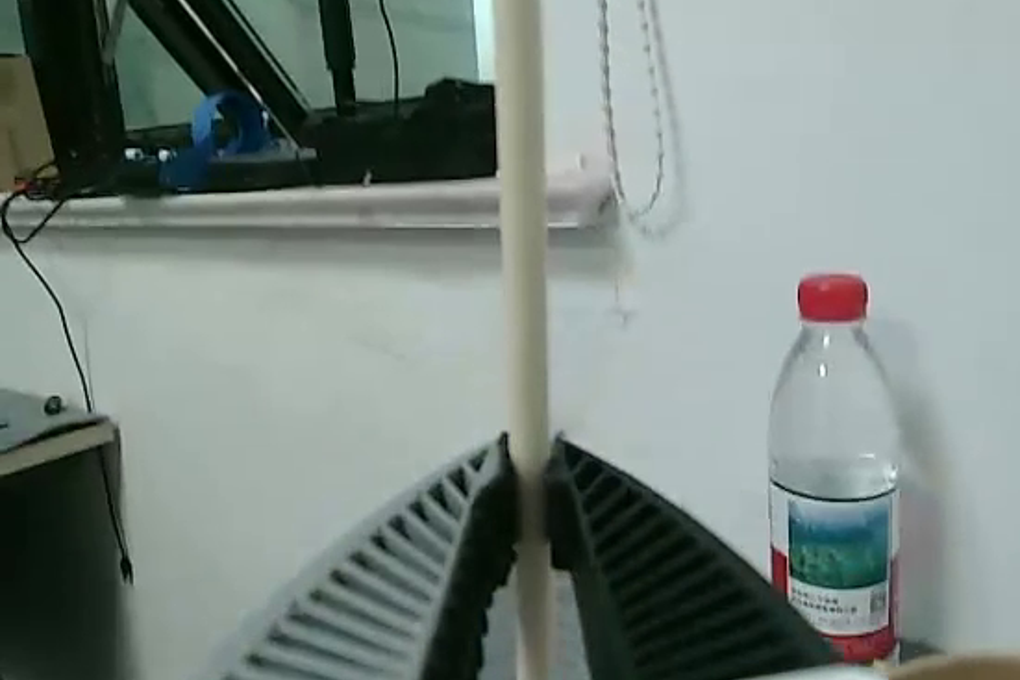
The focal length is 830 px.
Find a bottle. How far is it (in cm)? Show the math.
Pixel: (833, 417)
Opposite edges: (771, 468), (896, 468)
Size in the image = 896 − 771 = 125 px
Actual size ≈ 5.9 cm
Distance from the camera = focal length × actual size ÷ size in the image = 830 × 5.9 ÷ 125 = 39.2 cm
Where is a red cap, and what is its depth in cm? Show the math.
Pixel: (828, 297)
Opposite edges: (798, 298), (867, 298)
Size in the image = 867 − 798 = 69 px
Actual size ≈ 3.1 cm
Distance from the camera = focal length × actual size ÷ size in the image = 830 × 3.1 ÷ 69 = 37.3 cm
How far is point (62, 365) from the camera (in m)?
1.004
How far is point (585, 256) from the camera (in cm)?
55.7
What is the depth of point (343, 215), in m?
0.635
